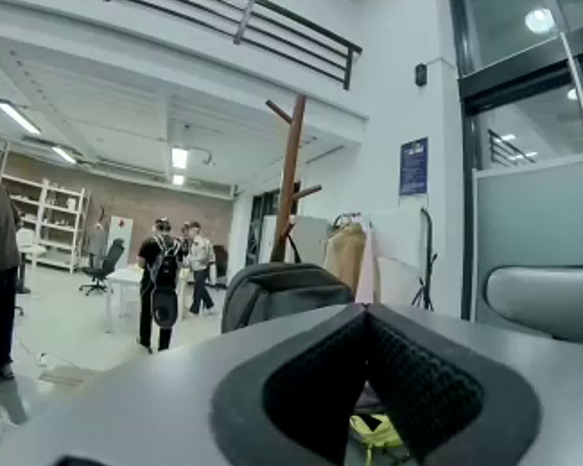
Query: Give me the depth of pixel (210, 192). Use meters. Reply in plain English.
Result: Looking through the camera, pixel (210, 192) is about 6.32 meters away.
Query: Give me the depth of pixel (266, 189). Use meters. Reply in plain English.
Result: Looking through the camera, pixel (266, 189) is about 5.48 meters away.
Query: Give me the depth of pixel (277, 58). Use meters. Reply in plain English.
Result: Looking through the camera, pixel (277, 58) is about 2.36 meters away.
Query: Give me the depth of pixel (207, 228). Use meters. Reply in plain English.
Result: Looking through the camera, pixel (207, 228) is about 6.63 meters away.
Query: Give me the depth of pixel (320, 63). Use meters. Reply in plain English.
Result: Looking through the camera, pixel (320, 63) is about 2.56 meters away.
Query: Give me the depth of pixel (208, 56). Use meters. Reply in plain English.
Result: Looking through the camera, pixel (208, 56) is about 1.88 meters away.
